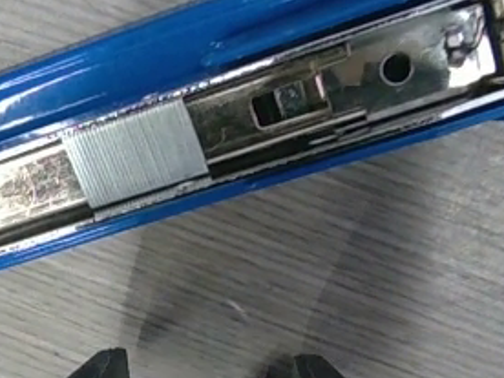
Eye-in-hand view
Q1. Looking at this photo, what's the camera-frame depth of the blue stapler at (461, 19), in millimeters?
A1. Somewhere near 95 mm.

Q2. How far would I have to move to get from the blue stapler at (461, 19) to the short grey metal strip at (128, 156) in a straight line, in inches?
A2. My estimate is 2.0 in.

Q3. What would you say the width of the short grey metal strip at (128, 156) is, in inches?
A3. Around 0.5 in, I'd say.

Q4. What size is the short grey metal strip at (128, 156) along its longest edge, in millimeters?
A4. Best guess, 20 mm.

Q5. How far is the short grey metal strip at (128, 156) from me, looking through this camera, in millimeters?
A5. Looks like 109 mm.

